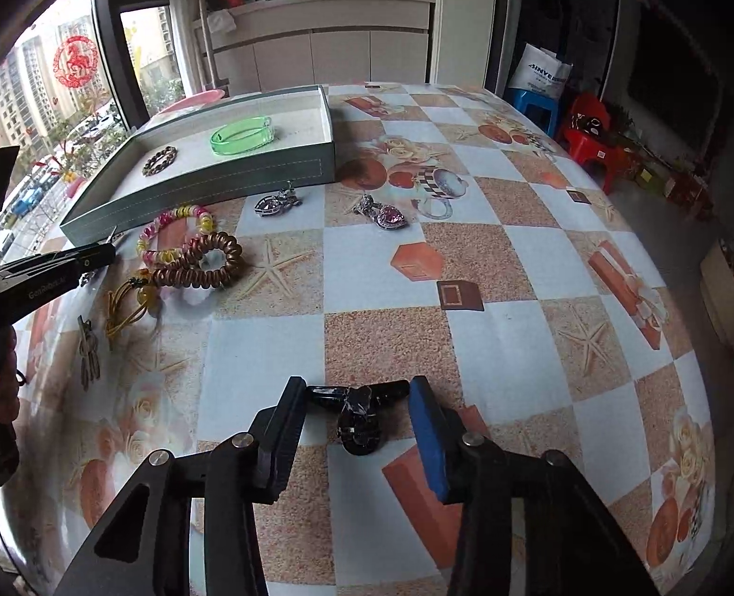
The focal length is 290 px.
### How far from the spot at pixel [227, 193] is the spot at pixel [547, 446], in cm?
27.0 cm.

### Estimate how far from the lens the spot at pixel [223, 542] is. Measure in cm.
3.6 cm.

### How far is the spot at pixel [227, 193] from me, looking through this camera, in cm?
20.3 cm.

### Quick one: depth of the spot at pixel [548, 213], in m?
0.207 m.

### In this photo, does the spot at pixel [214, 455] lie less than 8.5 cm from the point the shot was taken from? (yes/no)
Yes.

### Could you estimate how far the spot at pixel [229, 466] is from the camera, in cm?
5.8 cm.

